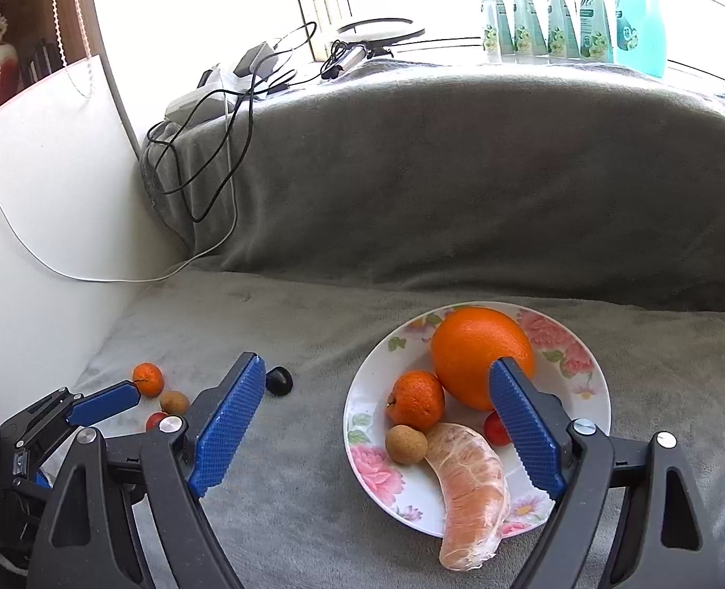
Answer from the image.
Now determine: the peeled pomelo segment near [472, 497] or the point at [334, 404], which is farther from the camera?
Looks like the point at [334, 404].
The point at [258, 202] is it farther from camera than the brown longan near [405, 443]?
yes
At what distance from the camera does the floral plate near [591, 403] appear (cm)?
It's about 17 centimetres away.
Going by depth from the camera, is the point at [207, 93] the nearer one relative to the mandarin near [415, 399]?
no
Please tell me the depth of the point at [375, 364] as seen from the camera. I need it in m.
It's 0.24 metres away.
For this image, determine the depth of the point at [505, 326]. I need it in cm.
About 19 centimetres from the camera.
